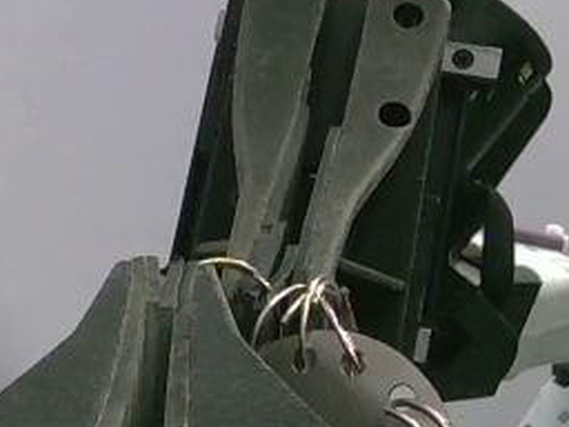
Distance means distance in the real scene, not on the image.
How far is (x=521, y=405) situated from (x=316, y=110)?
63.9cm

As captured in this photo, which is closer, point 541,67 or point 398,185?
point 398,185

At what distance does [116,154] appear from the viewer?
85.7 centimetres

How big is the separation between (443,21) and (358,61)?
0.026 metres

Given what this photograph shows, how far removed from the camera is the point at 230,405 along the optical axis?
0.086 metres

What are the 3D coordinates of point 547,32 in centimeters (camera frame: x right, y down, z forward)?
(23.7, -16.5, 80.5)

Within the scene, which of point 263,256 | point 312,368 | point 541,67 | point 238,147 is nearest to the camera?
point 312,368

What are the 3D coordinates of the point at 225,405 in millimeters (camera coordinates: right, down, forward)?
(-6, 19, 85)

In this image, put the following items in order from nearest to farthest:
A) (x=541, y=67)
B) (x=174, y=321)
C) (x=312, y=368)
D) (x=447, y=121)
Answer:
(x=174, y=321)
(x=312, y=368)
(x=447, y=121)
(x=541, y=67)

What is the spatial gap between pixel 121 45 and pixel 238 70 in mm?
675

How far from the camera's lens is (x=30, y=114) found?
2.855 feet

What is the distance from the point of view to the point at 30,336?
0.855 metres

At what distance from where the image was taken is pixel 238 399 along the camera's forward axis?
88mm

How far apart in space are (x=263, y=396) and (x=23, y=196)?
822mm

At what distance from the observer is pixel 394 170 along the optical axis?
0.719 ft

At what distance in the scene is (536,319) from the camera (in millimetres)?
398

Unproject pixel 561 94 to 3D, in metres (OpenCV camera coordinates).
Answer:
(0.247, -0.108, 0.802)

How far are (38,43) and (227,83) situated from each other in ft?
2.291

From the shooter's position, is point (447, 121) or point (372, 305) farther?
point (447, 121)

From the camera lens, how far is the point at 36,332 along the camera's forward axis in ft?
2.803

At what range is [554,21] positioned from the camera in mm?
804

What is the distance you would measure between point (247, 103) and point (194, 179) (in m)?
0.040
